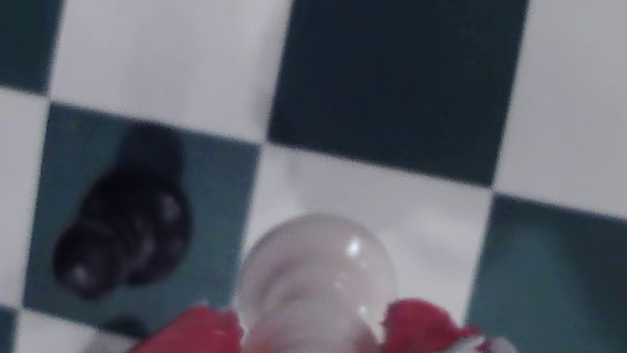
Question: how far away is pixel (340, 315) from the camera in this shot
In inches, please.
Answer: Depth: 4.4 in.

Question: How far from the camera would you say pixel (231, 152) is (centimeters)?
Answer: 15.6 cm.

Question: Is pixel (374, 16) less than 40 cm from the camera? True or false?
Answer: true

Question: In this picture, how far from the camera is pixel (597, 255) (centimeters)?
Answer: Looks like 15.3 cm.

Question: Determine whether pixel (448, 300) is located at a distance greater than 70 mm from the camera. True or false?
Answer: true

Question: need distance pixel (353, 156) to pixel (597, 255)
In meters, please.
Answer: About 0.043 m.

